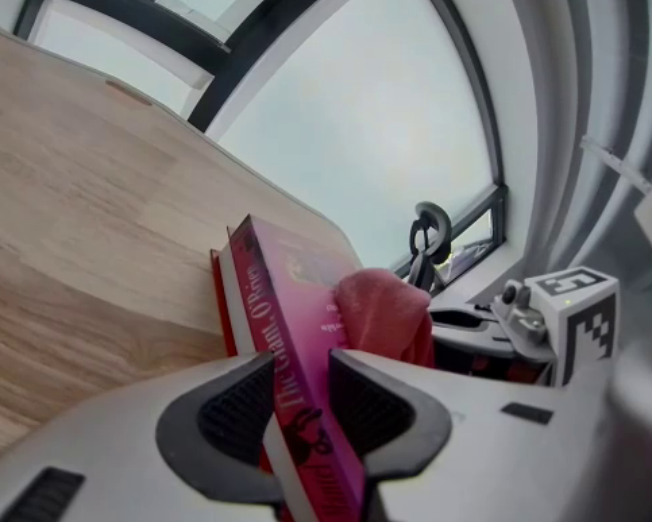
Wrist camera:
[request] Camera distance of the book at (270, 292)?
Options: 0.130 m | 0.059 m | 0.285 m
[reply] 0.130 m
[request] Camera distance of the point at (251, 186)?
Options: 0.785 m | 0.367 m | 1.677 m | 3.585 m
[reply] 0.367 m
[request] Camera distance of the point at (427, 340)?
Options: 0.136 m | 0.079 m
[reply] 0.136 m
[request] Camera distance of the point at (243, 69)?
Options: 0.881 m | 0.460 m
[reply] 0.460 m
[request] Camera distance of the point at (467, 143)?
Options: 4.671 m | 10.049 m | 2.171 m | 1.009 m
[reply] 1.009 m
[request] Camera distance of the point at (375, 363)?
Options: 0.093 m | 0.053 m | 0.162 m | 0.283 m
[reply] 0.093 m
